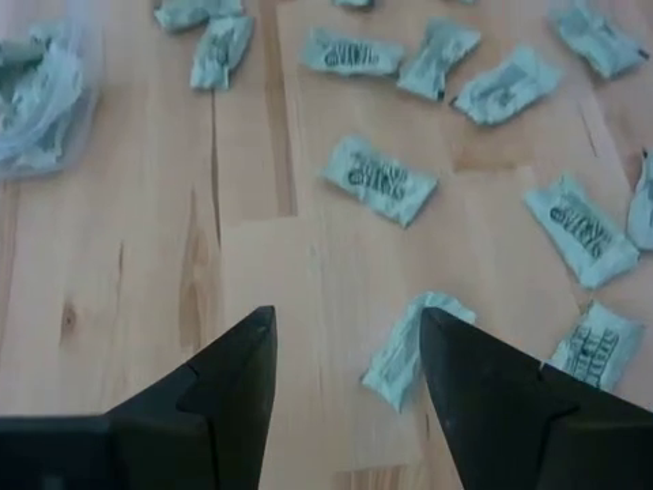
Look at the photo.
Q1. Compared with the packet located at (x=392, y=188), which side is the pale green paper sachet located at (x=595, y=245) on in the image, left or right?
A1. right

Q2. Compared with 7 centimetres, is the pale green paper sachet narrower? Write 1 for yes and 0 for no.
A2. 1

